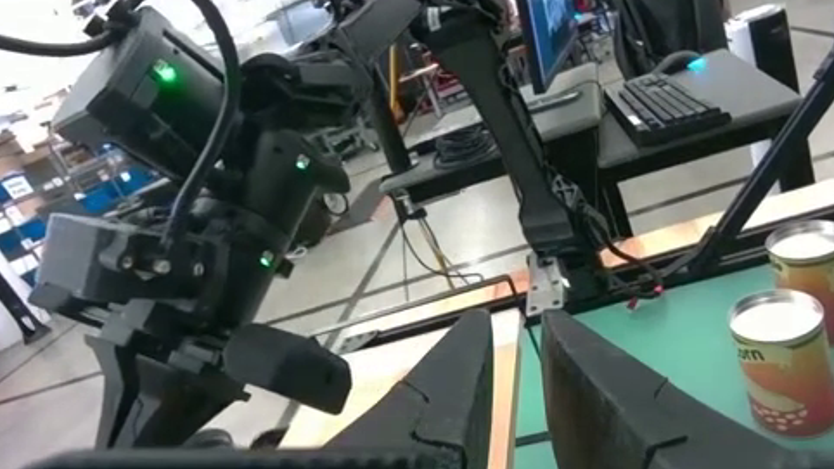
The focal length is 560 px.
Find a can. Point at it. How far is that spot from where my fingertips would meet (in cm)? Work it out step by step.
Where the fingertips would meet: at (517, 333), depth: about 11.0 cm
Can: at (777, 324), depth: about 42.6 cm
Ahead = object depth - fingertip depth = 42.6 - 11.0 = 31.6 cm
Right of the fingertips: about 22.9 cm
Down from the fingertips: about 4.9 cm
Straight-line distance = sqrt(ahead^2 + right^2 + down^2) = sqrt(31.6^2 + 22.9^2 + 4.9^2) = 39.3 cm
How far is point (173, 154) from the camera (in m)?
0.280
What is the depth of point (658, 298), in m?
0.679
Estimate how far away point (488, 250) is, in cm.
298.5
